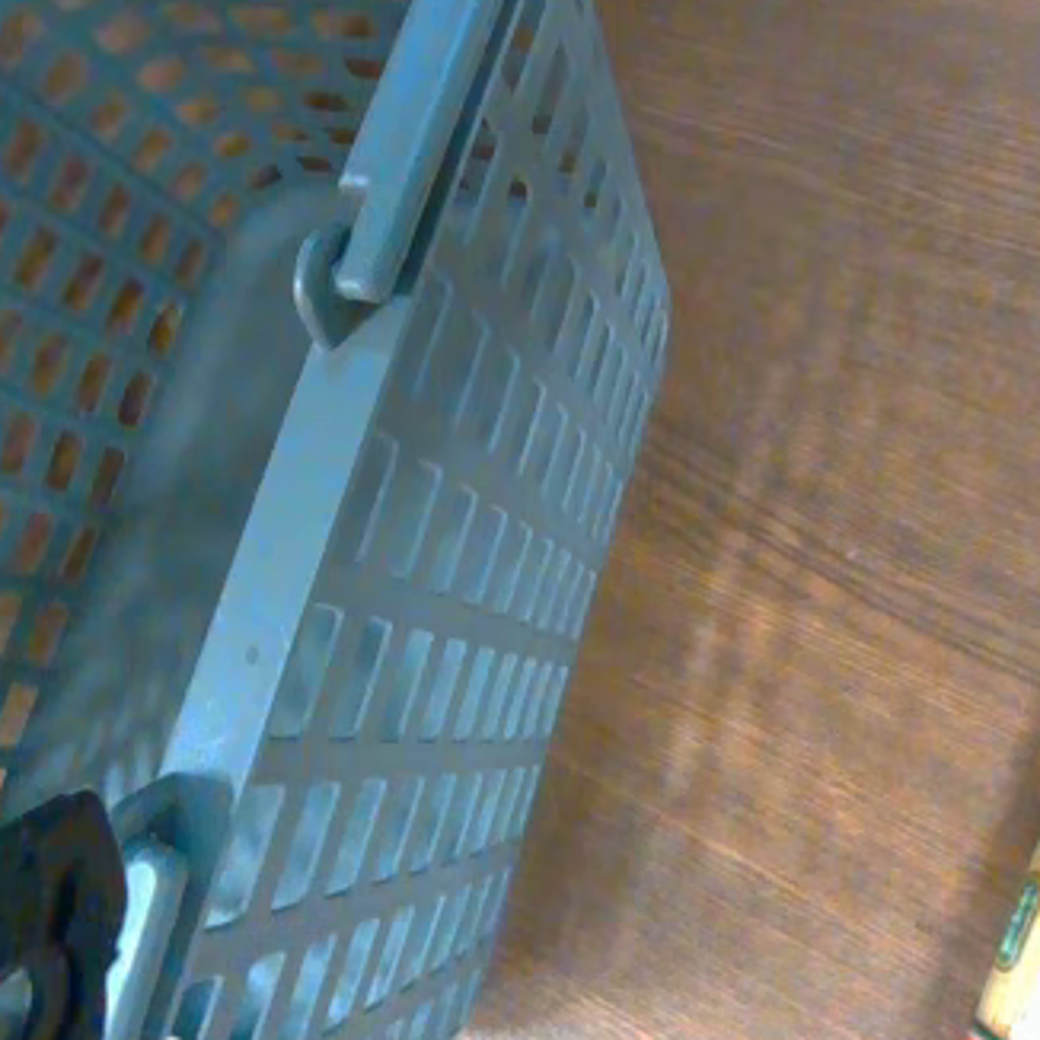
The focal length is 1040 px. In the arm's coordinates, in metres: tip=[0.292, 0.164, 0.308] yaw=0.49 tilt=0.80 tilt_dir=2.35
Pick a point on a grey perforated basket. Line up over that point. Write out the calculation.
Grey perforated basket: pixel (65, 537)
Spot straight below the gripper: (869, 814)
Error right in the image ≈ -0.334 m
Error up in the image ≈ 0.110 m
Image right, in the arm's axes = (cos(yaw), sin(yaw)) = (cos(0.49), sin(0.49)) = (0.882, 0.471)
Image up, in the arm's axes = (-sin(yaw), cos(yaw)) = (-0.471, 0.882)
Move = error right * image right + error up * image up = -0.334 * (0.882, 0.471) + 0.110 * (-0.471, 0.882) = (-0.346, -0.060) m
Goal = tip + move = (0.292, 0.164) + (-0.346, -0.060) = (-0.054, 0.104) m
Length of the move = sqrt((-0.346)^2 + (-0.060)^2) = 0.351 m
Lined up before the move (within 0.02 m)? 0.351 >= 0.02, so no
